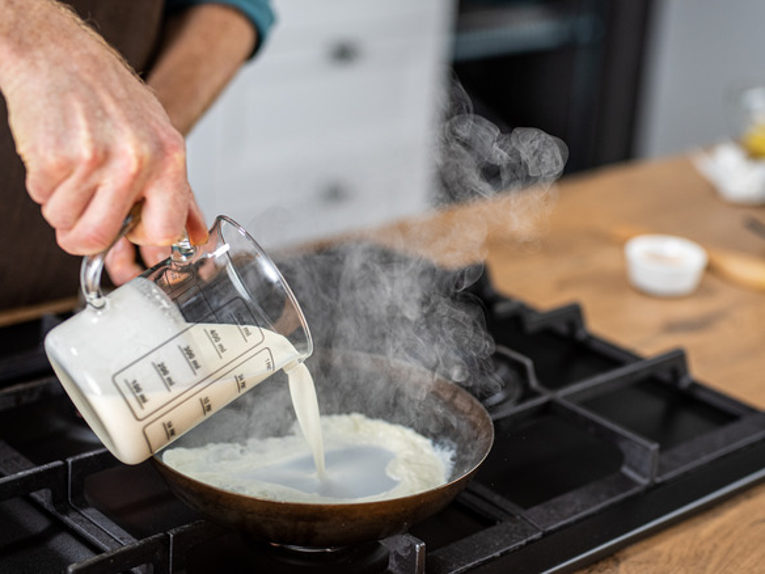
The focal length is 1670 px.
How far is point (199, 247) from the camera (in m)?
1.01
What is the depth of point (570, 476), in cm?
116.7
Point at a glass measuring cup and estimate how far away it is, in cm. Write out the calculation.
Location: (176, 341)
Edges: (71, 399), (283, 278)
Apparent size = √((283 − 71)² + (399 − 278)²) = 244 px
Real size ≈ 14.1 cm
Distance = focal length × real size ÷ apparent size = 1670 × 14.1 ÷ 244 = 96.5 cm
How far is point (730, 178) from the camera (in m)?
1.77
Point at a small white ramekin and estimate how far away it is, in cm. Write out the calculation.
Location: (664, 265)
Edges: (625, 257), (704, 270)
Apparent size = √((704 − 625)² + (270 − 257)²) = 80 px
Real size ≈ 7.3 cm
Distance = focal length × real size ÷ apparent size = 1670 × 7.3 ÷ 80 = 152.4 cm
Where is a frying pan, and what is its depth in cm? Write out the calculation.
Location: (341, 397)
Edges: (173, 492), (485, 413)
Apparent size = √((485 − 173)² + (492 − 413)²) = 322 px
Real size ≈ 21.3 cm
Distance = focal length × real size ÷ apparent size = 1670 × 21.3 ÷ 322 = 110.5 cm
